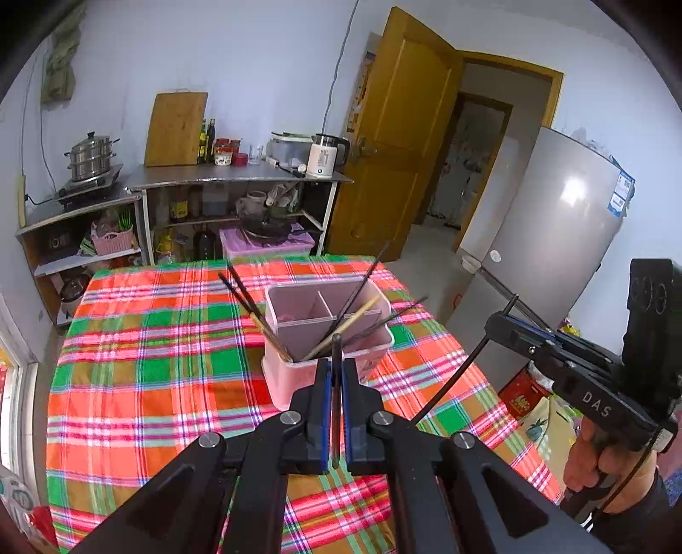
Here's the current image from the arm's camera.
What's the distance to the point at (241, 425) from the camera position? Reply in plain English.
The range from the camera to the point at (241, 425) is 29.0cm.

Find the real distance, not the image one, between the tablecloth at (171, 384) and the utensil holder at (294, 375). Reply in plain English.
The direct distance between the tablecloth at (171, 384) and the utensil holder at (294, 375) works out to 19.0cm.

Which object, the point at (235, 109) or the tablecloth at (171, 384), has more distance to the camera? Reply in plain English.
Of the pair the point at (235, 109) and the tablecloth at (171, 384), the one farther out is the point at (235, 109).

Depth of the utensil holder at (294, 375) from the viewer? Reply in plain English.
The utensil holder at (294, 375) lies at roughly 27.8cm from the camera.

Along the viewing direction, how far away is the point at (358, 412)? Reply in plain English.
The range from the camera to the point at (358, 412) is 8.3cm.

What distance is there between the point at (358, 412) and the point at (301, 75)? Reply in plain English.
The straight-line distance between the point at (358, 412) and the point at (301, 75) is 183.5cm.

